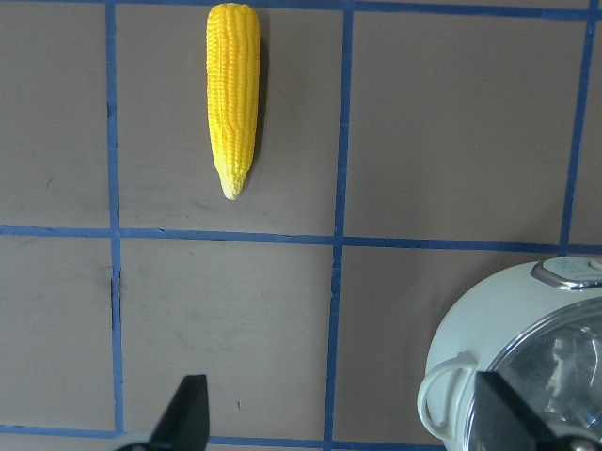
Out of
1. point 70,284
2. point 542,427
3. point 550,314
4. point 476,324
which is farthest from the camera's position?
point 70,284

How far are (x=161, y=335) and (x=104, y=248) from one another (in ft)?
0.371

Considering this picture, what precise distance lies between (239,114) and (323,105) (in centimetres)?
8.9

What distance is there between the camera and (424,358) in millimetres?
480

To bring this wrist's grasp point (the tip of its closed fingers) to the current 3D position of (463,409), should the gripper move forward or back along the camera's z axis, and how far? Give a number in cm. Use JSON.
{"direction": "forward", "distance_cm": 19.0}

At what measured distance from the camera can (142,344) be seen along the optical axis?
48.2 cm

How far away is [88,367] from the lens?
19.16 inches

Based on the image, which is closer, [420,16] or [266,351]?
[420,16]

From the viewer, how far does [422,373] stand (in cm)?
48.3

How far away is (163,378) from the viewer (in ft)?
1.598

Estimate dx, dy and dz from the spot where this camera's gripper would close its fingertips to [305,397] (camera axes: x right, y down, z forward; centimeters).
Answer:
(-1.2, 13.6, 32.8)

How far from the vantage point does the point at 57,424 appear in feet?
1.631

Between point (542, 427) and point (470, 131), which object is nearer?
point (542, 427)

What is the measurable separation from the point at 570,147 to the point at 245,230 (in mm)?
347

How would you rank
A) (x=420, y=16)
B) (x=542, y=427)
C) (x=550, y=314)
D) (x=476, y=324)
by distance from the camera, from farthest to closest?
(x=420, y=16)
(x=476, y=324)
(x=550, y=314)
(x=542, y=427)

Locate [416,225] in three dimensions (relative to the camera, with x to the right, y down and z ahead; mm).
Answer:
(117, 0, 460)

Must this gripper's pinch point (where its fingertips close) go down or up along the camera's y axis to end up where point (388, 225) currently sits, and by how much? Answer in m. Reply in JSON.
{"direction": "up", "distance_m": 0.058}

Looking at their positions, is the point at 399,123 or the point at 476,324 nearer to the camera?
the point at 476,324

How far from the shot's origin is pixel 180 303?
18.69 inches

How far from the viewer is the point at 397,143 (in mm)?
448

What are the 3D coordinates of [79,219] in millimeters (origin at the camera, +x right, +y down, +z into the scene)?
(-240, -6, 463)

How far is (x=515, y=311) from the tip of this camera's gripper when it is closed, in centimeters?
25.8

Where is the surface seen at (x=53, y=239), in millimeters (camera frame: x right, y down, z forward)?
(-270, 15, 466)

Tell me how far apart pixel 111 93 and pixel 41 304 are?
243mm

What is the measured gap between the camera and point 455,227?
1.507 feet

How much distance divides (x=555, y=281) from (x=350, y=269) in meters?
0.191

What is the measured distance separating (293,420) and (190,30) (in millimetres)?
433
